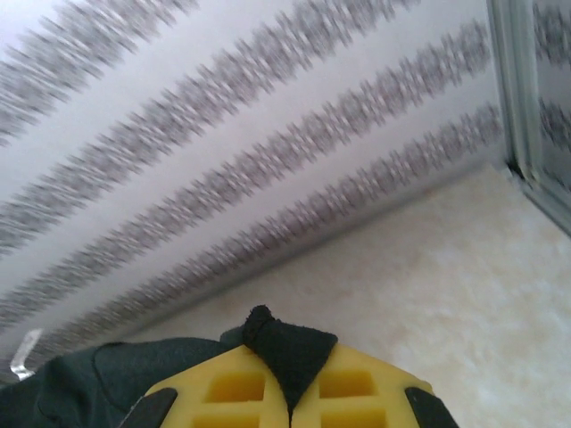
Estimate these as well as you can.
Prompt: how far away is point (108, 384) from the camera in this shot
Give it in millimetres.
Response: 243 millimetres

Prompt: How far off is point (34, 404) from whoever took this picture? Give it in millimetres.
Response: 270 millimetres

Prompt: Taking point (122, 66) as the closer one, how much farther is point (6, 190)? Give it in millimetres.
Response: 90 millimetres

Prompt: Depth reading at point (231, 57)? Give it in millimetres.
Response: 453 millimetres

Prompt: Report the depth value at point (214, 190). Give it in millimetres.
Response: 579 millimetres

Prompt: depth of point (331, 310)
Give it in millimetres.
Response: 563 millimetres

